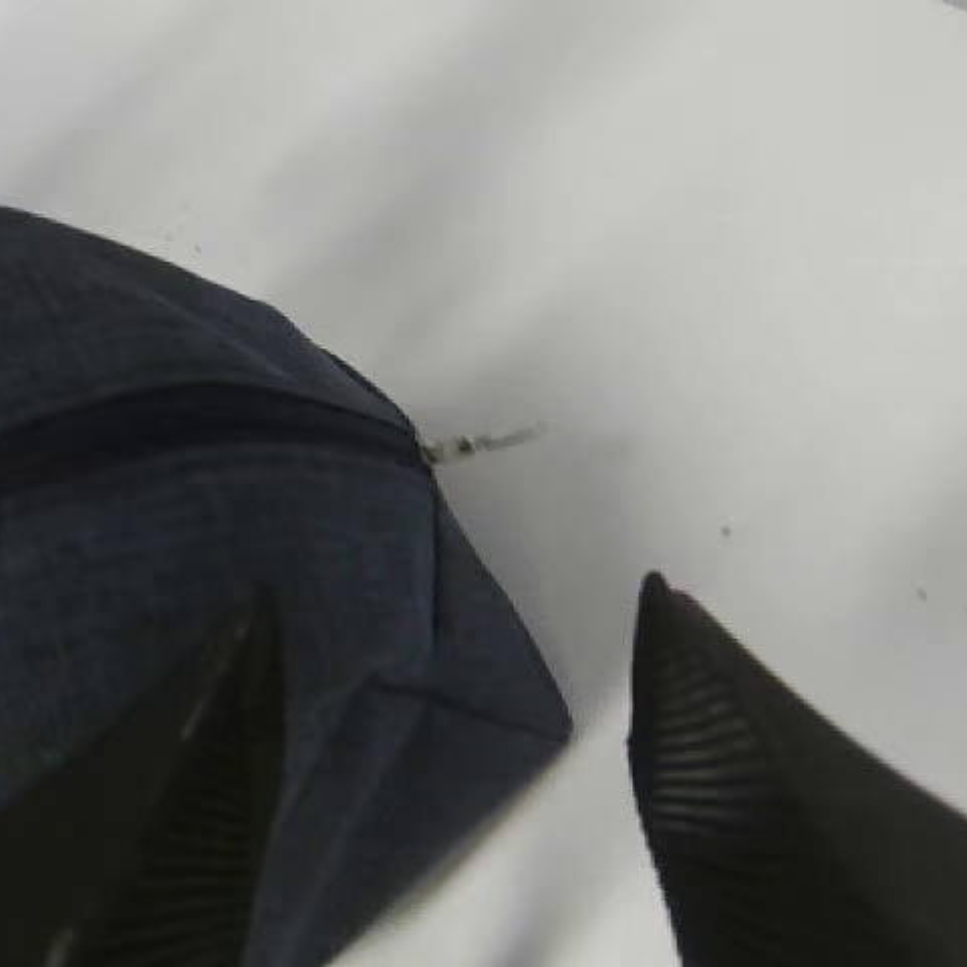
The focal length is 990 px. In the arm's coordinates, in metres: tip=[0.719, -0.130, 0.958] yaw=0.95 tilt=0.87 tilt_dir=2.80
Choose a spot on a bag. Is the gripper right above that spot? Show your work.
Bag: at (180, 675)
Going straight down, the gripper lands at: (631, 765)
Gap right in the picture ≈ -0.018 m
Gap up in the picture ≈ -0.007 m (measured parallel to the ground, though from here the point appears above the landing spot)
Picture right, in the arm's axes = (cos(yaw), sin(yaw)) = (cos(0.95), sin(0.95)) = (0.582, 0.813)
Picture up, in the arm's axes = (-sin(yaw), cos(yaw)) = (-0.813, 0.582)
Move = gap right · picture right + gap up · picture up = -0.018 · (0.582, 0.813) + (-0.007) · (-0.813, 0.582) = (-0.005, -0.019) m
Target = tip + move = (0.719, -0.130) + (-0.005, -0.019) = (0.714, -0.149) m
Length of the move = √((-0.005)² + (-0.019)²) = 0.01965 m
Lined up (within 0.02 m)? 0.01965 < 0.02, so yes
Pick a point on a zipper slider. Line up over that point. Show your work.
Zipper slider: at (456, 448)
Going straight down, the gripper lands at: (631, 765)
Gap right in the picture ≈ -0.049 m
Gap up in the picture ≈ 0.100 m
Picture right, in the arm's axes = (cos(yaw), sin(yaw)) = (cos(0.95), sin(0.95)) = (0.582, 0.813)
Picture up, in the arm's axes = (-sin(yaw), cos(yaw)) = (-0.813, 0.582)
Move = gap right · picture right + gap up · picture up = -0.049 · (0.582, 0.813) + 0.100 · (-0.813, 0.582) = (-0.110, 0.018) m
Target = tip + move = (0.719, -0.130) + (-0.110, 0.018) = (0.609, -0.112) m
Length of the move = √((-0.110)² + 0.018²) = 0.111 m
Lined up already (within 0.02 m)? 0.111 ≥ 0.02, so no
